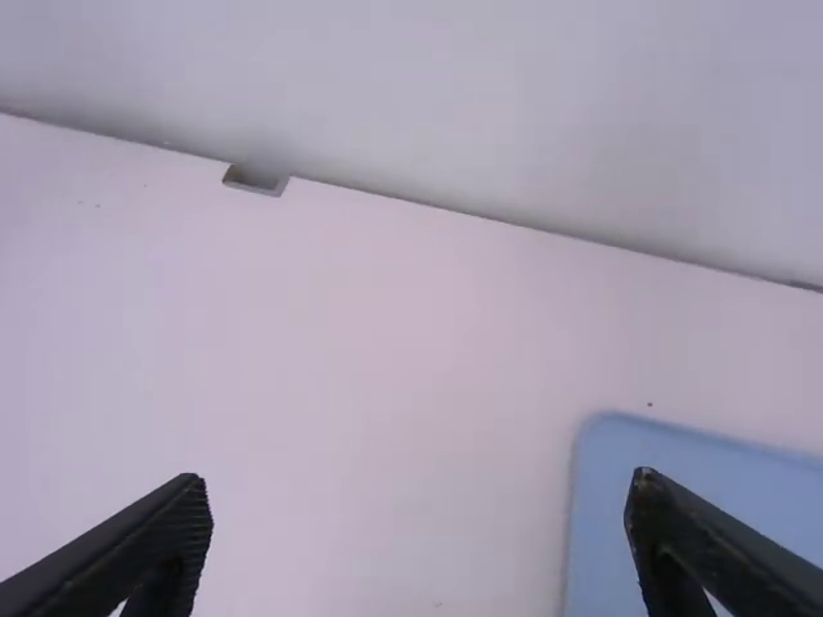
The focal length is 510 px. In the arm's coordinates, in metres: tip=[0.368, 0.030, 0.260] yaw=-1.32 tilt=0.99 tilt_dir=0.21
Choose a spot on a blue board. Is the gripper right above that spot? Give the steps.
Blue board: pixel (767, 487)
Spot straight below the gripper: (391, 583)
Error right in the image ≈ 0.297 m
Error up in the image ≈ 0.065 m
Image right, in the arm's axes = (cos(yaw), sin(yaw)) = (cos(-1.32), sin(-1.32)) = (0.248, -0.969)
Image up, in the arm's axes = (-sin(yaw), cos(yaw)) = (0.969, 0.248)
Move = error right × image right + error up × image up = 0.297 × (0.248, -0.969) + 0.065 × (0.969, 0.248) = (0.137, -0.272) m
Goal = tip + move = (0.368, 0.030) + (0.137, -0.272) = (0.505, -0.242) m
Length of the move = √(0.137² + (-0.272)²) = 0.305 m
Lined up (within 0.02 m)? 0.305 ≥ 0.02, so no
